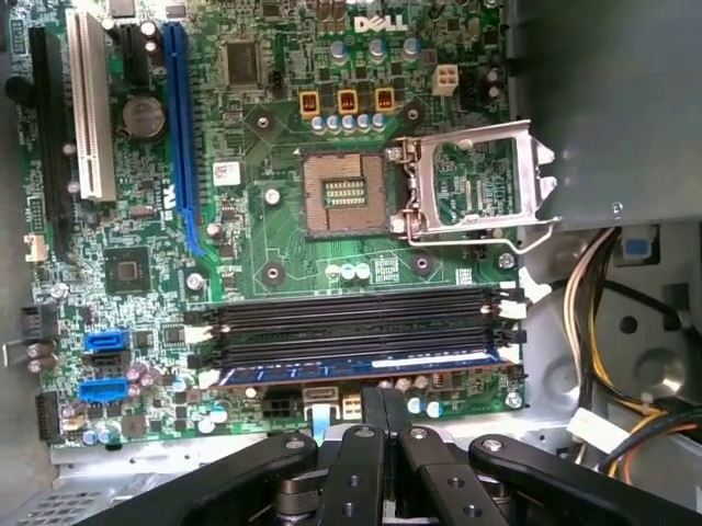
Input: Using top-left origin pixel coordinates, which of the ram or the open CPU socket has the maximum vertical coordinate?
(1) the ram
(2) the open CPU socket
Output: (1)
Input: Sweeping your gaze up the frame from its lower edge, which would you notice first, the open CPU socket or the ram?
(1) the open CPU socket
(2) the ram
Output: (2)
